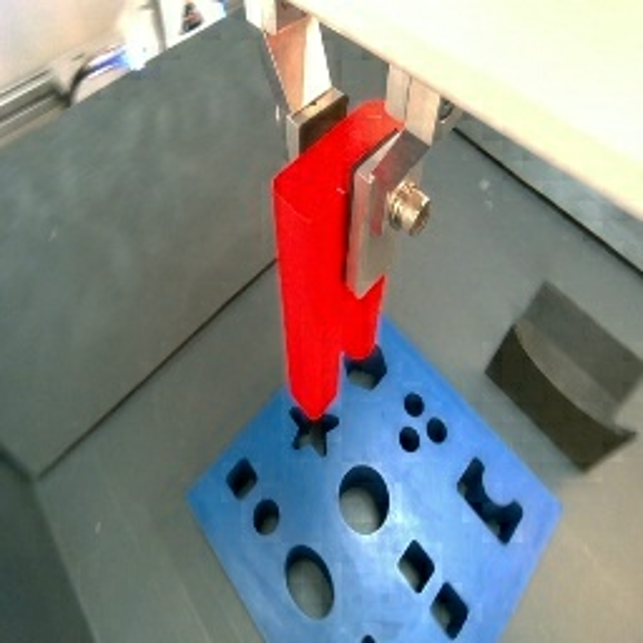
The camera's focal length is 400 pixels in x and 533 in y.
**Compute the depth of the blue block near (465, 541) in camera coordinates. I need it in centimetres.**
About 31.6 cm.

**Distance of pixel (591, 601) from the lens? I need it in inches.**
Somewhere near 13.4 in.

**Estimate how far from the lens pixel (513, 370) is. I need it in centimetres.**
Roughly 39.8 cm.

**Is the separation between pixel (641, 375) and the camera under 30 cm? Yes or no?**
No

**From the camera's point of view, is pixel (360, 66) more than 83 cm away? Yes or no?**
No

